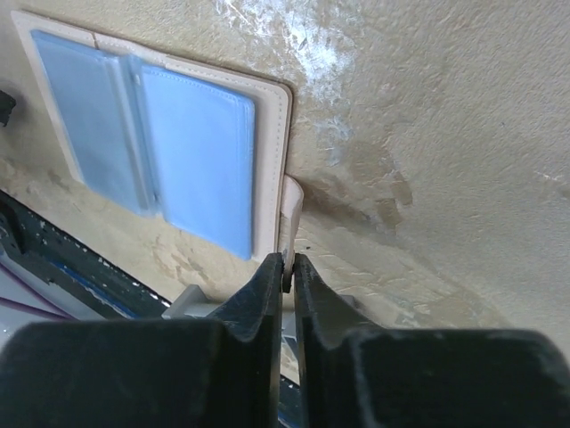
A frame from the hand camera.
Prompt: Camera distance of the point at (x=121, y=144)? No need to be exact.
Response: 187 mm

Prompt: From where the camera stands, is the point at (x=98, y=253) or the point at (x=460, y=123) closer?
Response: the point at (x=460, y=123)

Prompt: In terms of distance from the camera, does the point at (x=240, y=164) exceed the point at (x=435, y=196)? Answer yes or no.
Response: yes

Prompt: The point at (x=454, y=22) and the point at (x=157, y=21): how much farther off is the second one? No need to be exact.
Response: 45 mm

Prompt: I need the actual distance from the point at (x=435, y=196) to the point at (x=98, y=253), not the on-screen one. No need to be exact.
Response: 290 mm

